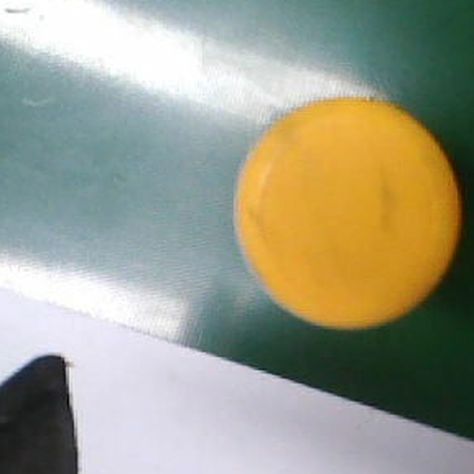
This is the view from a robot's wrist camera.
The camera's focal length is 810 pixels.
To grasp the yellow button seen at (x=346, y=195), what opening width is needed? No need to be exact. 4 centimeters
